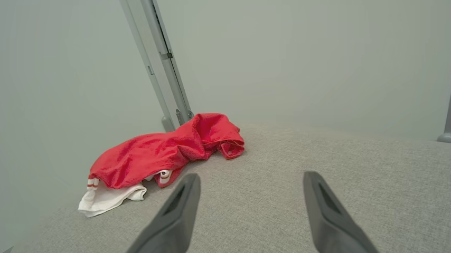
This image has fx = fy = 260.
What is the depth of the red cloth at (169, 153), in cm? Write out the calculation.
True size: about 23.1 cm
Opposite edges: (100, 180), (239, 128)
Apparent size = sqrt((239 - 100)^2 + (180 - 128)^2) = 148 px
Depth = focal length * true size / apparent size = 260 * 23.1 / 148 = 40.6 cm
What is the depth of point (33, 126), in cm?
86.2
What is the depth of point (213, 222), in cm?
30.7
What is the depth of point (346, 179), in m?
0.317
